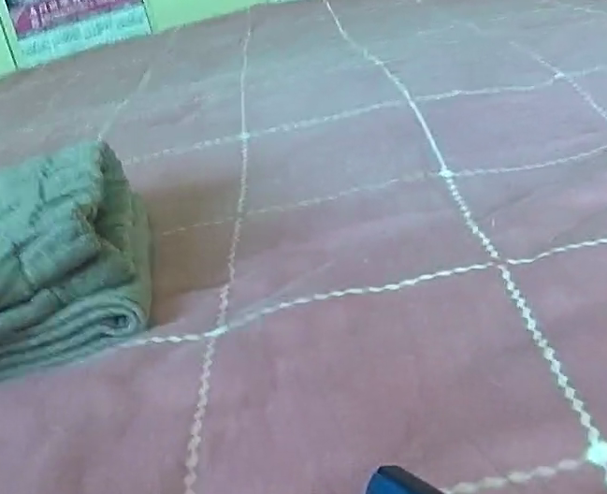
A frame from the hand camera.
Q: What's the distance to the point at x=180, y=249 from the camera position? [centimeters] No need to be exact. Number only.
A: 44
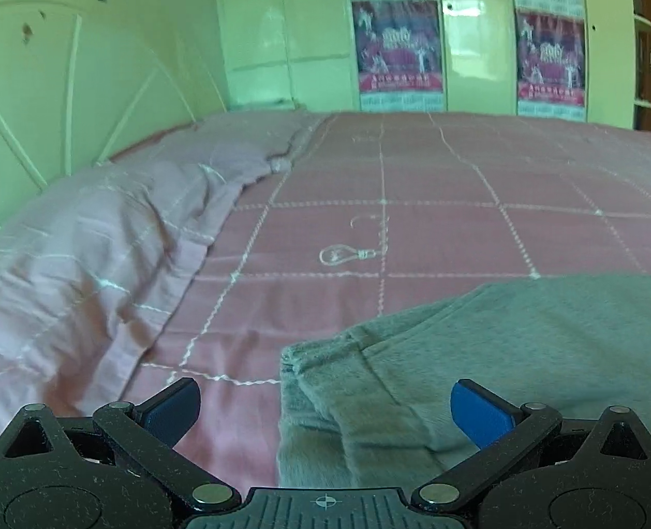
Q: What's the distance to the point at x=103, y=176 from the camera position? [centimeters] No need to be exact. Number only.
A: 49
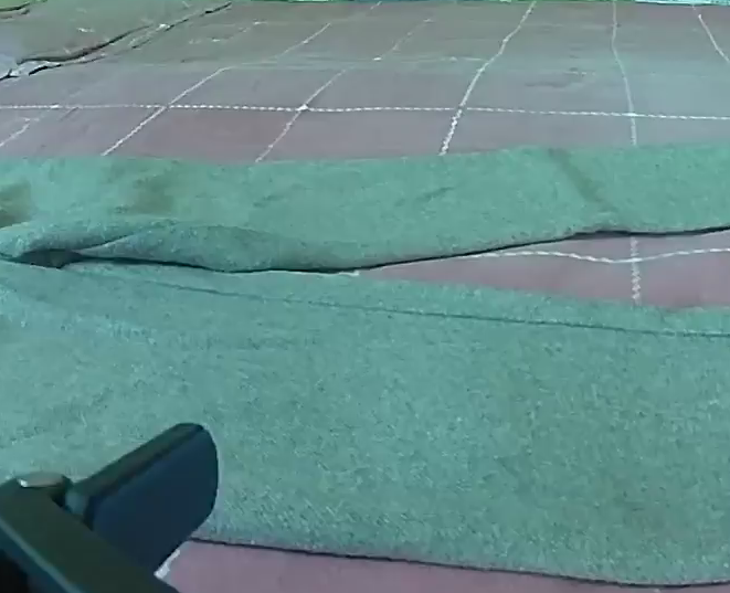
Q: What's the distance to the point at x=267, y=392 from the camera position? [centimeters] No need to be exact. Number only.
A: 33
